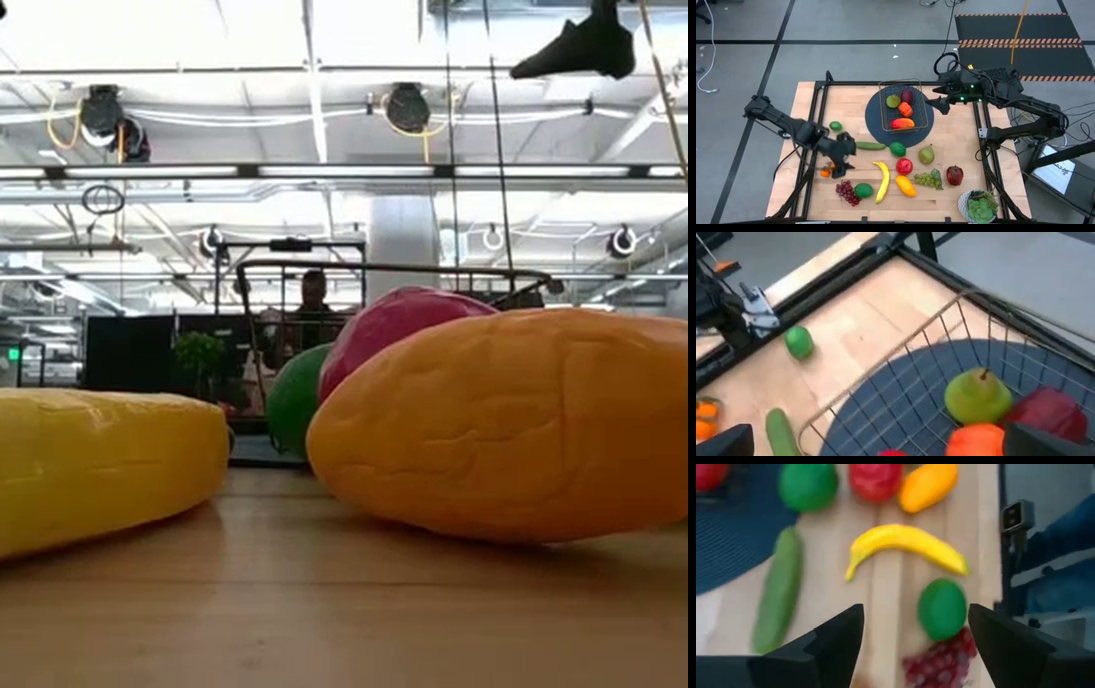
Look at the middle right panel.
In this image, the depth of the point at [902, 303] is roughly 0.65 metres.
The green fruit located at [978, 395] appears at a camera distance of 0.40 metres.
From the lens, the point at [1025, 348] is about 0.51 metres away.
